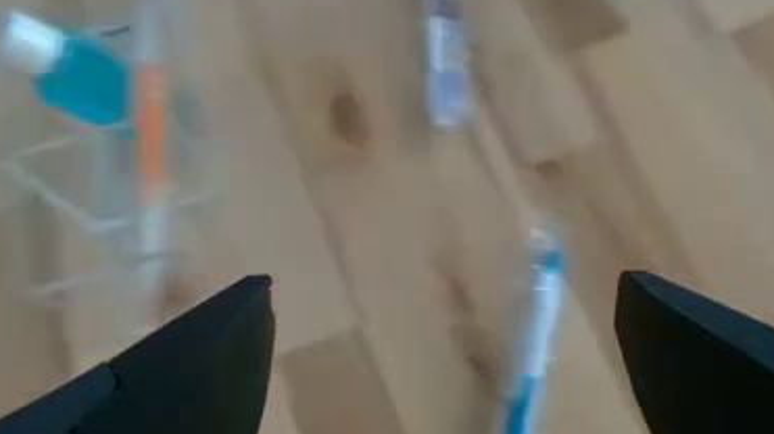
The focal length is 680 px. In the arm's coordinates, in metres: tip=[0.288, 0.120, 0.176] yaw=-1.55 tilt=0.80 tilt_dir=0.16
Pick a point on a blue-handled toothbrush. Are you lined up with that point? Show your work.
Blue-handled toothbrush: pixel (522, 380)
Where the gripper would land if lowered vertically: (482, 415)
Gap right in the picture ≈ 0.016 m
Gap up in the picture ≈ 0.014 m
Picture right, in the arm's axes = (cos(yaw), sin(yaw)) = (cos(-1.55), sin(-1.55)) = (0.021, -1.000)
Picture up, in the arm's axes = (-sin(yaw), cos(yaw)) = (1.000, 0.021)
Move = gap right · picture right + gap up · picture up = 0.016 · (0.021, -1.000) + 0.014 · (1.000, 0.021) = (0.014, -0.016) m
Target = tip + move = (0.288, 0.120) + (0.014, -0.016) = (0.302, 0.104) m
Length of the move = √(0.014² + (-0.016)²) = 0.021 m
Lined up (within 0.02 m)? 0.021 ≥ 0.02, so no
